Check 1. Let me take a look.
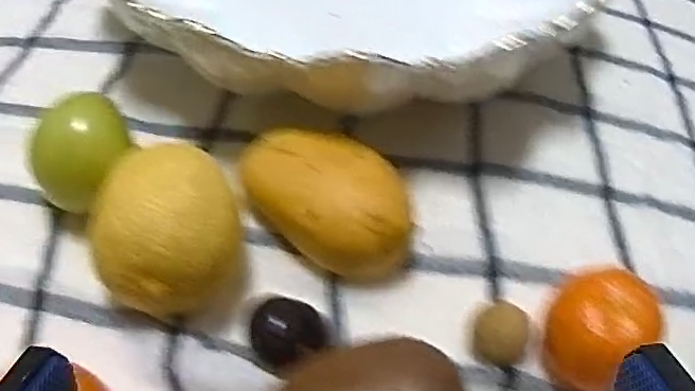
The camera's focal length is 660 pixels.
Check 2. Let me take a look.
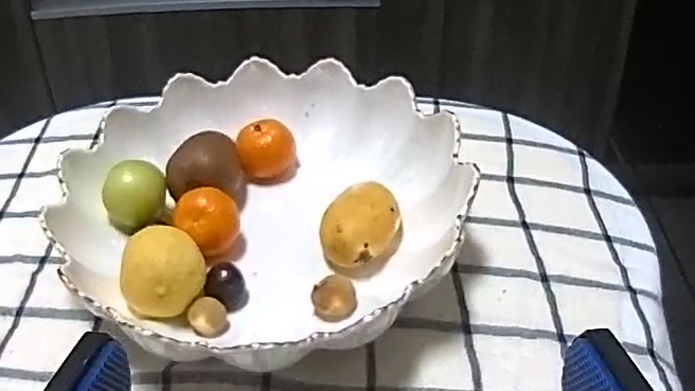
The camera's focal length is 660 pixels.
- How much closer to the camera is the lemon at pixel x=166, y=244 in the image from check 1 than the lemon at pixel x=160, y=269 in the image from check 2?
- 17.0 cm
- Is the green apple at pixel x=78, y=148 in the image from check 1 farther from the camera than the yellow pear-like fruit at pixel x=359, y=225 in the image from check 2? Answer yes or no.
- no
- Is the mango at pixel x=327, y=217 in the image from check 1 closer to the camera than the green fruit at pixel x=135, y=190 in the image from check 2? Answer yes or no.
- yes
